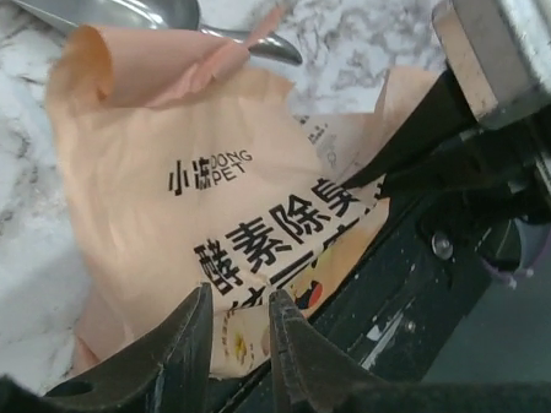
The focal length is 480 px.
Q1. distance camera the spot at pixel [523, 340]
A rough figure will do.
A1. Around 54 centimetres.

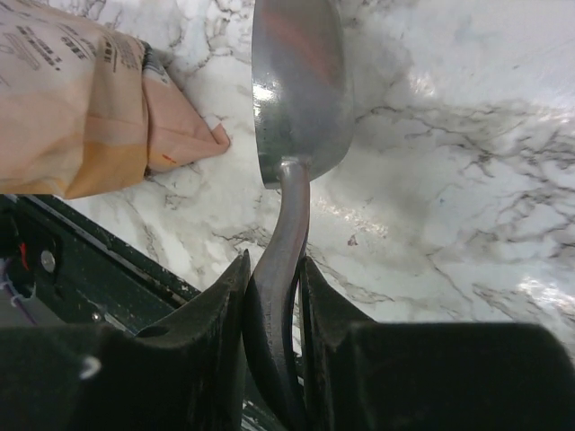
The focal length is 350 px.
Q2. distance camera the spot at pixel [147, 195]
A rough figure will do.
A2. Around 34 centimetres.

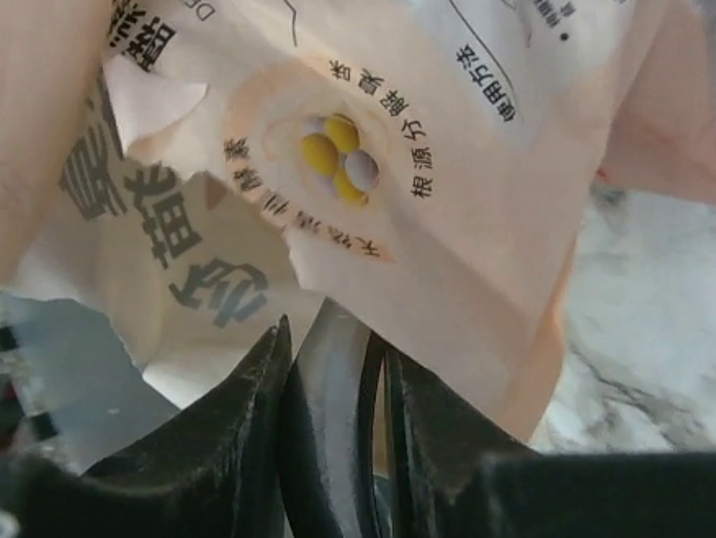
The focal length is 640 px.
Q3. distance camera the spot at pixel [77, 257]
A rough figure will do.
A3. Around 15 centimetres.

